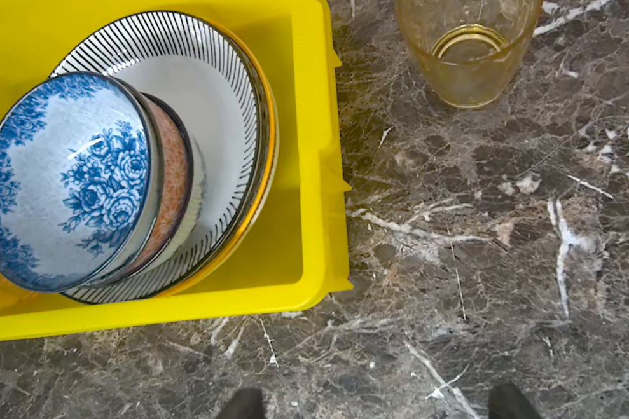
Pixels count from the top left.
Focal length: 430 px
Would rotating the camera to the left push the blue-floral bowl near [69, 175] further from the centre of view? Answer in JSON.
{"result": "no"}
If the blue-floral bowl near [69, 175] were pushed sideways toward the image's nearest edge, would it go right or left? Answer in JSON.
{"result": "left"}
